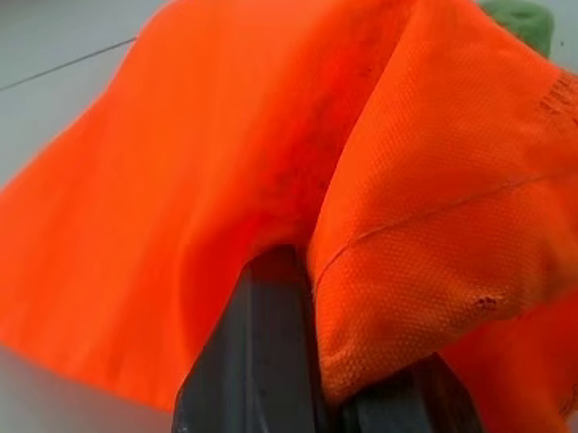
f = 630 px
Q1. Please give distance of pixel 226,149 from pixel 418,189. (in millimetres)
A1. 36

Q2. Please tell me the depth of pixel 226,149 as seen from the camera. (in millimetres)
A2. 96

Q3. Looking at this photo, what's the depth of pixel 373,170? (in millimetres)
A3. 71

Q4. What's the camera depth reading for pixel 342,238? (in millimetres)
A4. 70

